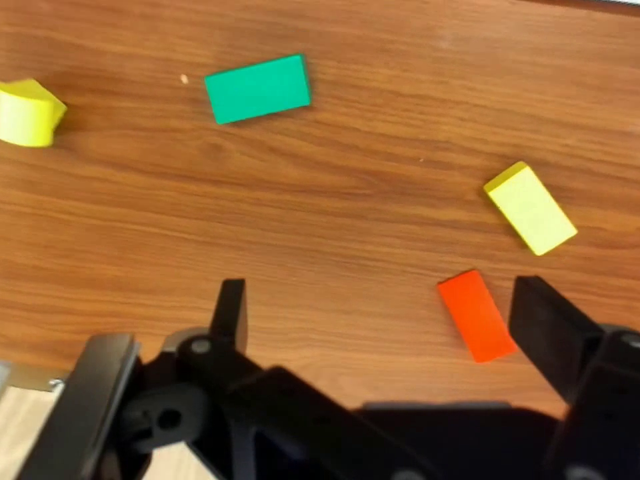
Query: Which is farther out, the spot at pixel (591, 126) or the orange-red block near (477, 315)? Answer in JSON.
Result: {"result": "orange-red block near (477, 315)"}
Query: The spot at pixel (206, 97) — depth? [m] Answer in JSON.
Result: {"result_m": 0.32}
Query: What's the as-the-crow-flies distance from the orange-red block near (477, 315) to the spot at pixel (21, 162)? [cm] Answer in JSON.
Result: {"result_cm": 36}
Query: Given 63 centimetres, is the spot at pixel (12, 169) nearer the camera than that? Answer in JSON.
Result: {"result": true}
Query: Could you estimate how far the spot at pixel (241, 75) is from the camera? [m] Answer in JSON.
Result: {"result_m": 0.28}
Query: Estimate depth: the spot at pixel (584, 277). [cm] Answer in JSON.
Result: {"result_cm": 36}
